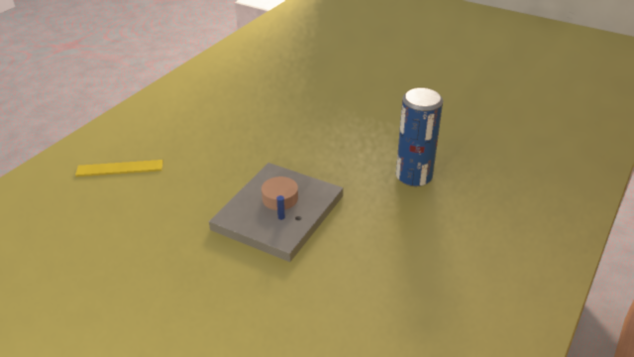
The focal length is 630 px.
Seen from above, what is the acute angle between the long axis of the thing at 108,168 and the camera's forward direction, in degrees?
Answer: 84 deg.
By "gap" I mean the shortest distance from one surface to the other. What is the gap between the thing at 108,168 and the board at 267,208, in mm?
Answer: 139 millimetres.
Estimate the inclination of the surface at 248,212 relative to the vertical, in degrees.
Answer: 90 deg.
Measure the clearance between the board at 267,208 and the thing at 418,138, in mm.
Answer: 86 millimetres.
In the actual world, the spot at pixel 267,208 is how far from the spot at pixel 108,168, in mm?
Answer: 265 millimetres.
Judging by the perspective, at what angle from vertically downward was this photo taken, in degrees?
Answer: 52 deg.
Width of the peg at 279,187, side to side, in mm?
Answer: 49 millimetres.
